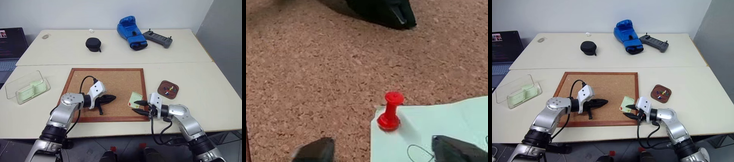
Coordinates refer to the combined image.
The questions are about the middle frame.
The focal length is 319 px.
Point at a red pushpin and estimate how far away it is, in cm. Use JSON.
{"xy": [389, 112], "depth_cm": 11.5}
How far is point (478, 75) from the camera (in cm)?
14.0
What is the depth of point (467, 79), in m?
0.138
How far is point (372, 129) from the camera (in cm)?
11.8
